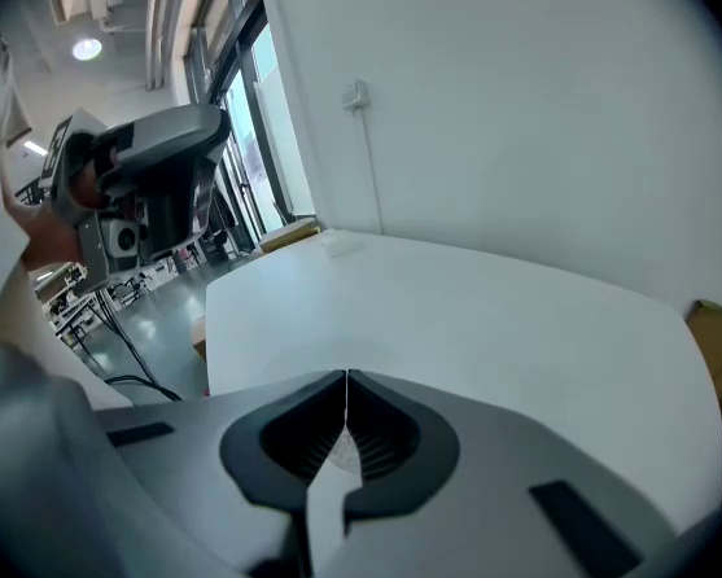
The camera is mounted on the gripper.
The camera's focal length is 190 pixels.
**Question:** Estimate the camera's range to pixel (x=416, y=117).
**Answer:** 408 millimeters.

**Question:** For my depth test, please say which of pixel (x=337, y=220) and pixel (x=223, y=169) is the farther object.
**Answer:** Pixel (x=223, y=169).

**Question:** Which is more close to camera, pixel (x=217, y=191) or pixel (x=366, y=176)?
**Answer:** Pixel (x=366, y=176).

**Question:** i need the depth for pixel (x=246, y=245)
**Answer:** 2952 millimeters.

**Question:** Please report the distance between the lens and pixel (x=478, y=364).
**Answer:** 211 millimeters.

